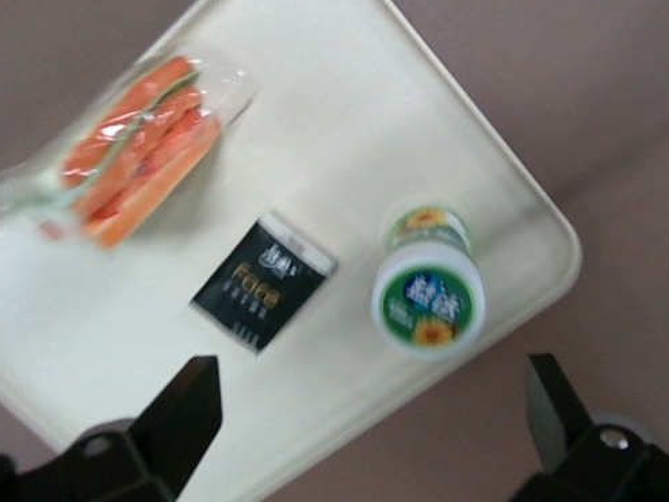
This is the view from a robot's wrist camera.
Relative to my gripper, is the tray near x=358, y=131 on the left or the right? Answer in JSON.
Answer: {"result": "left"}
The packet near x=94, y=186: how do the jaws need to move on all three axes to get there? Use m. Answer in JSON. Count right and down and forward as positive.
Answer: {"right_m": -0.131, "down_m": -0.041, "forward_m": 0.080}
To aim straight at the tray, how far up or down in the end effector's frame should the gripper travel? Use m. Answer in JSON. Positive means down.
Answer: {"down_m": -0.062}
